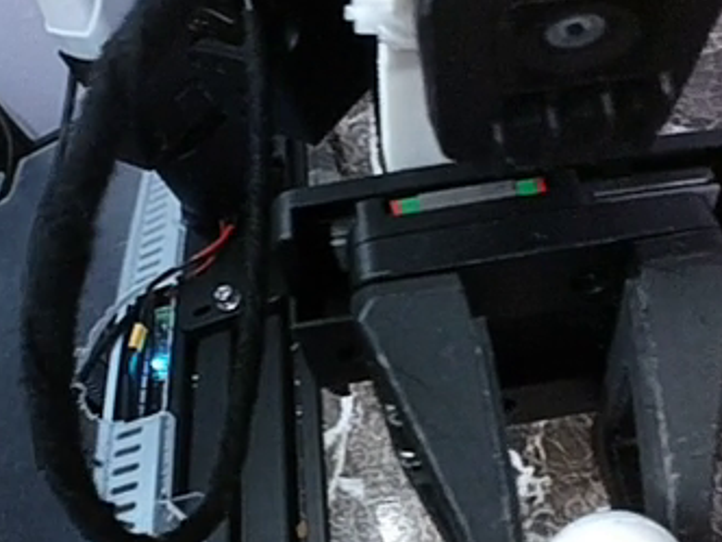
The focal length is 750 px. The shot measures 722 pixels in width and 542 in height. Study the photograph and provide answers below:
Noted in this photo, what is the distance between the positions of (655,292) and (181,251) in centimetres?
35.7

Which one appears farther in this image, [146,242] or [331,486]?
[146,242]

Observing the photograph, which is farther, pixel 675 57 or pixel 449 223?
pixel 449 223

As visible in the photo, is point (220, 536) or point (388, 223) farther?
point (220, 536)

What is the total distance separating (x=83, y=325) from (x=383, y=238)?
35.6cm

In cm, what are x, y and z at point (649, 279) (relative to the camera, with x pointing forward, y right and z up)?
(12.3, 5.0, -0.1)

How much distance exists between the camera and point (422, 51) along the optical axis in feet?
0.271

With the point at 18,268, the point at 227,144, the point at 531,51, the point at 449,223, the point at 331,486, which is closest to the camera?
the point at 531,51

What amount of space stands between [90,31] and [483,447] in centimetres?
27.5

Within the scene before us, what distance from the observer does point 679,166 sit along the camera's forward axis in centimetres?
14.3

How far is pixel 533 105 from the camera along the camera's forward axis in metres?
0.093

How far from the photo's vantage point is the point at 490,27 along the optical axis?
7.6cm

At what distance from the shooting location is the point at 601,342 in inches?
6.26

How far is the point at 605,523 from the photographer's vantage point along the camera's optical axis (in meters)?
0.101

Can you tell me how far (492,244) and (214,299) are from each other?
0.955 ft

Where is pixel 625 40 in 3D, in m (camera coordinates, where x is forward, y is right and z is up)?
(0.080, 0.030, 0.027)

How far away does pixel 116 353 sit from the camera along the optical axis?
0.415 metres

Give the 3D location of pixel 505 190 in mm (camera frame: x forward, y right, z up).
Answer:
(140, 27, 15)

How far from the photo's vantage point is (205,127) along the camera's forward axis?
15.20 inches

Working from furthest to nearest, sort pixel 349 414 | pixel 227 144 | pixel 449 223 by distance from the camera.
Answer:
pixel 227 144, pixel 349 414, pixel 449 223

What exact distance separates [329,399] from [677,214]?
23.4cm

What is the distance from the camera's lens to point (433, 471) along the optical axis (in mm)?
120

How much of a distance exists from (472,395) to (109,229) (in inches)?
16.78
